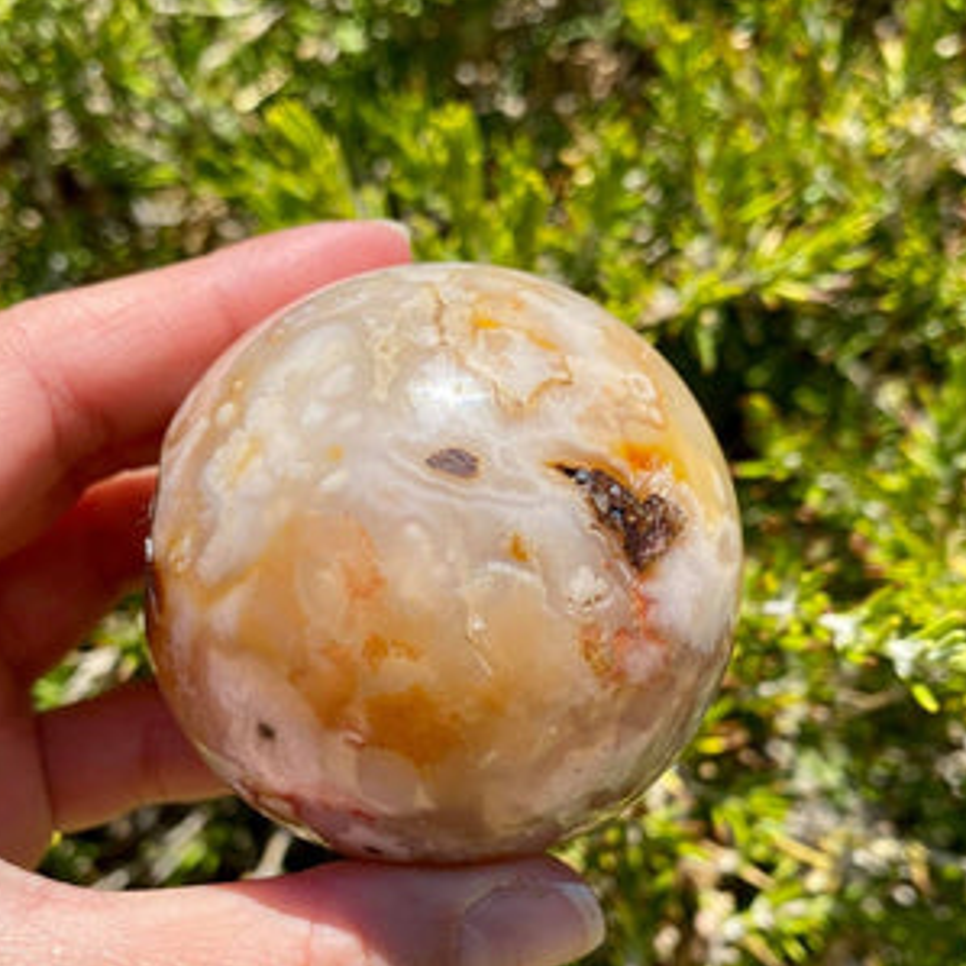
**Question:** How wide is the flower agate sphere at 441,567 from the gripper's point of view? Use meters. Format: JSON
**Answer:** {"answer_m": 0.06}

